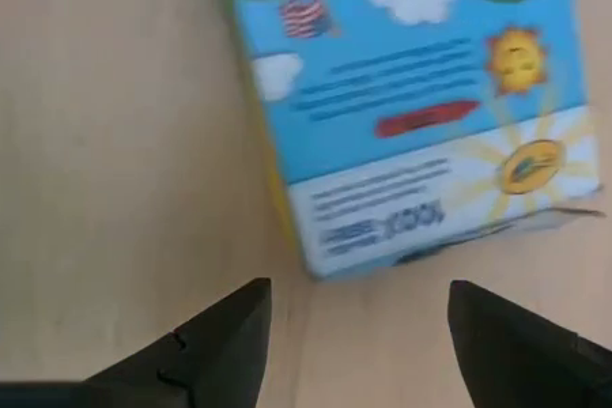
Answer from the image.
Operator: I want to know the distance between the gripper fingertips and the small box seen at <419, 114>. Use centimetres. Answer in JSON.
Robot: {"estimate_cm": 4}
